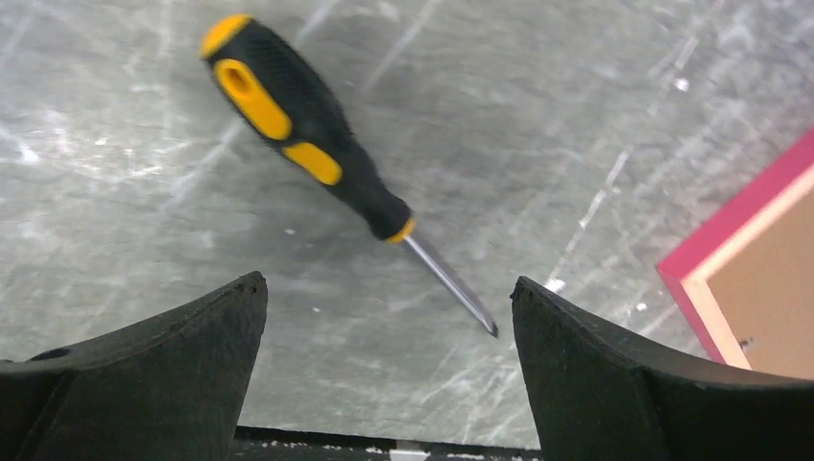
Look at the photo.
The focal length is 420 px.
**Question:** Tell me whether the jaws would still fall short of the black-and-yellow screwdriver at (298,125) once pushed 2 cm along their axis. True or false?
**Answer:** True

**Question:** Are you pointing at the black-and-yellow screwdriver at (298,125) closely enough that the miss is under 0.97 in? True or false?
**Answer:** False

